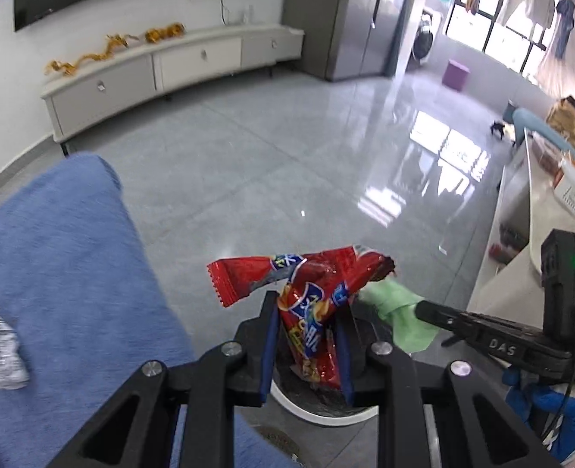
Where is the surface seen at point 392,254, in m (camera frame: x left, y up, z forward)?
(-0.337, -0.067, 0.807)

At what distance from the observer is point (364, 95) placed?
1687 mm

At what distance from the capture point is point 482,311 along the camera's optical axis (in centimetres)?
48.3

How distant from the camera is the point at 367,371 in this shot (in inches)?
2.76

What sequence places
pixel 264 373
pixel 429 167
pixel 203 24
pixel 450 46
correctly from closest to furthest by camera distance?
1. pixel 264 373
2. pixel 429 167
3. pixel 203 24
4. pixel 450 46

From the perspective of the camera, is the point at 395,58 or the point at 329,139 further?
the point at 395,58

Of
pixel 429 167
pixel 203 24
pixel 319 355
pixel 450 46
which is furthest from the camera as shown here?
pixel 450 46

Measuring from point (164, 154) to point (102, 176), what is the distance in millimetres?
869

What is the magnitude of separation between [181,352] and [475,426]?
182 millimetres

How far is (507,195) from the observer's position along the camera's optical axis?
0.81 m

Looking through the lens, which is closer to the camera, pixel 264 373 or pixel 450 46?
pixel 264 373

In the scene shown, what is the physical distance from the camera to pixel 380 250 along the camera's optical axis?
2.668 feet

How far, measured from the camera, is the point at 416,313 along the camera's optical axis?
0.19 meters

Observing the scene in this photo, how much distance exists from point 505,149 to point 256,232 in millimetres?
2225

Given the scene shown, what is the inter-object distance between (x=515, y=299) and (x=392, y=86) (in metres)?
2.19

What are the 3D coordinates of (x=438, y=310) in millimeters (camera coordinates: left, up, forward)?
(-121, -63, 183)

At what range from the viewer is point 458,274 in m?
0.77

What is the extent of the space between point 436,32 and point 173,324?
401.3 centimetres

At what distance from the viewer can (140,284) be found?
0.645ft

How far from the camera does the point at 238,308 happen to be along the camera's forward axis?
662mm

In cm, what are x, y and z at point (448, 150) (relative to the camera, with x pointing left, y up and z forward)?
(-96.8, 50.2, 133.3)

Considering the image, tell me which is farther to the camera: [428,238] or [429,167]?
[429,167]

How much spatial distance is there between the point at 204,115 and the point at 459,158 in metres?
1.49
